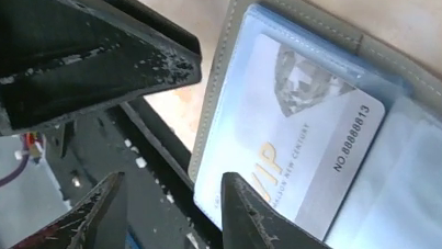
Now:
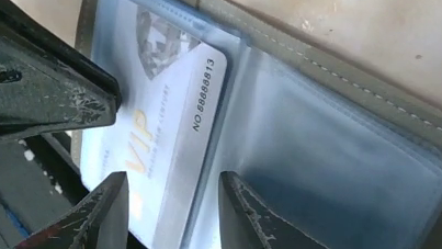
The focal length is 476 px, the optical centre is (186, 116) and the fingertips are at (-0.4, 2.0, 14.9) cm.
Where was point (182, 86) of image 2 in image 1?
[326, 127]
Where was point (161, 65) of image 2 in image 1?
[302, 104]
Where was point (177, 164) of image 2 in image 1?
[311, 199]
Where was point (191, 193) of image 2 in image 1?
[324, 228]
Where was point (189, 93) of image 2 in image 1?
[334, 135]
